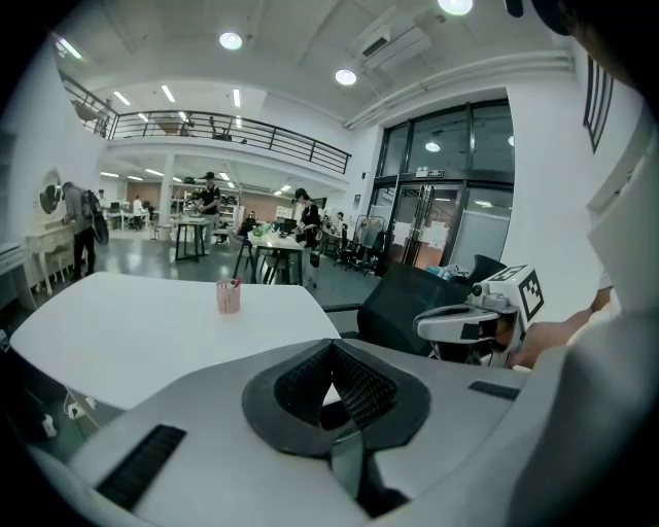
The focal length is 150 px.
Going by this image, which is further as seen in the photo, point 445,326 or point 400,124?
point 400,124

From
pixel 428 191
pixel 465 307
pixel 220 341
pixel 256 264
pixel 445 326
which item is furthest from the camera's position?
pixel 428 191

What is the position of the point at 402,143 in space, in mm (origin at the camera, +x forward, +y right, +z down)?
(3627, 2069, -3399)

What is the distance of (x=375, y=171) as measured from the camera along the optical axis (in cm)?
426.4

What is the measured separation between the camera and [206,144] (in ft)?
9.244

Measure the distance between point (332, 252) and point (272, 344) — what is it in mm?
4617

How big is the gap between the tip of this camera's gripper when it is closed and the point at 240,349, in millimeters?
399

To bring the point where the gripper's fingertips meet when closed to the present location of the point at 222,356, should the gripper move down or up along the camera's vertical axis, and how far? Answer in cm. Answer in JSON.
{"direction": "down", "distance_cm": 19.2}

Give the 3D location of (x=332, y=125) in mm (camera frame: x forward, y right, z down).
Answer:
(4385, 61, -4732)

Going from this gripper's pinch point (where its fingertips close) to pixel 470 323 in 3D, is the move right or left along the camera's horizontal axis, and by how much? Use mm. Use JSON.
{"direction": "right", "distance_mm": 153}

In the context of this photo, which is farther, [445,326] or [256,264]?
[256,264]

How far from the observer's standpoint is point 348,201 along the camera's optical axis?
16.244 ft

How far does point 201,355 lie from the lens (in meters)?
0.290

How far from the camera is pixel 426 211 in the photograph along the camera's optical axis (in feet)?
9.754

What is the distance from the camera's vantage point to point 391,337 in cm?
74.1

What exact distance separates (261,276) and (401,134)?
5.330m

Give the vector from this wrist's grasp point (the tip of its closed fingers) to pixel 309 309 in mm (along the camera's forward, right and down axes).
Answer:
(533, -97, 152)

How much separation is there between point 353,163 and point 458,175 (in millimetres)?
3445

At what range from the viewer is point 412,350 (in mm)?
620

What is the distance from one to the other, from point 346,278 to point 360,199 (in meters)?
2.510

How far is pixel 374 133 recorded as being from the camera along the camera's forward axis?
13.007 feet

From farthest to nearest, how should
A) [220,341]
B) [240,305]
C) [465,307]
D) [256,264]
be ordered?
[256,264]
[240,305]
[220,341]
[465,307]

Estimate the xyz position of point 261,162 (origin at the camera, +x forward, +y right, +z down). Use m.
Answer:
(3.733, -1.944, -2.788)

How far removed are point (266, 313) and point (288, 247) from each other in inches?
53.91

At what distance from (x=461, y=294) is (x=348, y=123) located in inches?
244.06

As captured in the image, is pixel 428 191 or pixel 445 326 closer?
pixel 445 326

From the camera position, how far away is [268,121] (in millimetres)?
3527
